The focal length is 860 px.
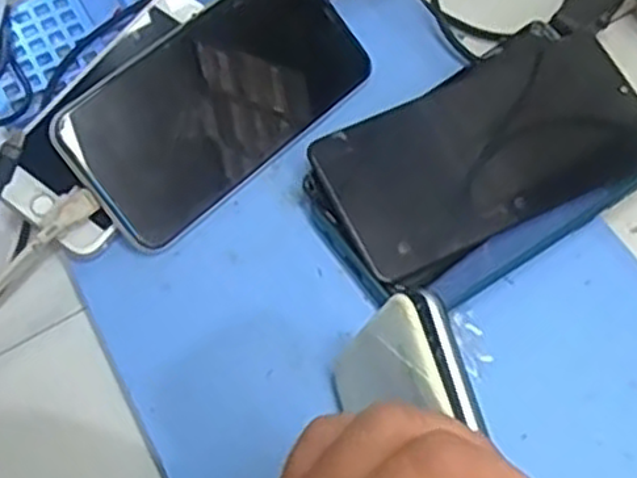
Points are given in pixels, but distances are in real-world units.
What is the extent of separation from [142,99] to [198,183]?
44mm

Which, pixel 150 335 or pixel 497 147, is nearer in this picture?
pixel 150 335

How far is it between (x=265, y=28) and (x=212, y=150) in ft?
0.205

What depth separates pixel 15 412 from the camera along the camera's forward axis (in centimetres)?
34.1

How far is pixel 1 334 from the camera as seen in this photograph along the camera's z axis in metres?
0.358

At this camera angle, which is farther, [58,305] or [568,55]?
[568,55]

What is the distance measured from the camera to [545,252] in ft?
1.268

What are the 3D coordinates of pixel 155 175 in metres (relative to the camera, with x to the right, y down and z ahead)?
(-0.071, -0.028, 0.366)

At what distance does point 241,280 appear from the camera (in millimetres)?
369

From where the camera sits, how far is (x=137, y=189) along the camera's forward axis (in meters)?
0.362

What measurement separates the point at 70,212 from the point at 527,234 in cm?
19.8

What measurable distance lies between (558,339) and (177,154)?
18.0 centimetres

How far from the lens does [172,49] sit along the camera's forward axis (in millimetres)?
369

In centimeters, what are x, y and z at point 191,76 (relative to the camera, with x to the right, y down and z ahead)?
(-5.7, -7.2, 37.1)

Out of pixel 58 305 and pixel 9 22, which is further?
pixel 9 22

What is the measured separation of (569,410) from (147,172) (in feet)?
0.654

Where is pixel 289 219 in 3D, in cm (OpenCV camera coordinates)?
(-1.4, -0.9, 38.3)

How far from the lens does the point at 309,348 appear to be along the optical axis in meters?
0.357

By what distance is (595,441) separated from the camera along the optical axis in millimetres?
358

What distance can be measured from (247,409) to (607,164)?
194 millimetres

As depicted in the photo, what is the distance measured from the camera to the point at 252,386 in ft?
1.145
